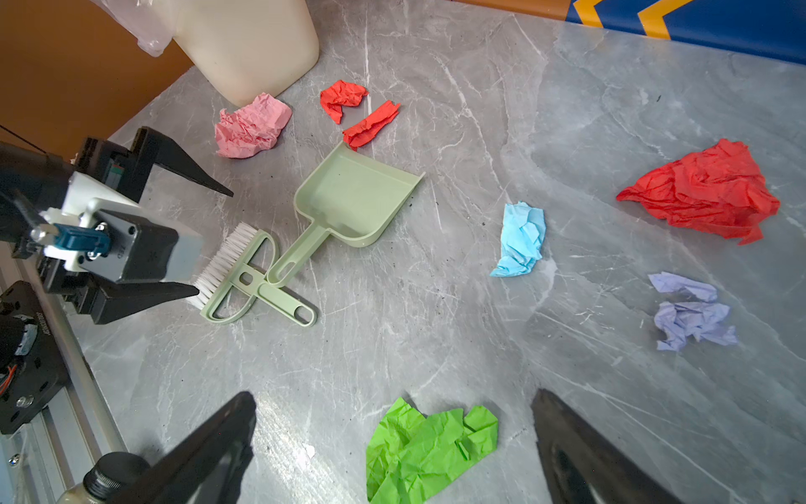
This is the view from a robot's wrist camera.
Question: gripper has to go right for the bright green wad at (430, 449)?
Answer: yes

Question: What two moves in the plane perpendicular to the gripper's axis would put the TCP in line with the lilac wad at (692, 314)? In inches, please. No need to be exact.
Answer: The in-plane displacement from the gripper axis to the lilac wad at (692, 314) amounts to 9 in right and 2 in down.

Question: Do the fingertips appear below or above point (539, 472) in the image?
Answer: The fingertips appear above point (539, 472) in the image.

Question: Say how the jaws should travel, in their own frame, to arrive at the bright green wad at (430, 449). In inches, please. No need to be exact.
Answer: You'd move 1 in right, 6 in down and 3 in forward.

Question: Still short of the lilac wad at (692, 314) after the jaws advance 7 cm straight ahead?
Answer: yes

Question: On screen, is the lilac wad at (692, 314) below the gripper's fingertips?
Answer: No.

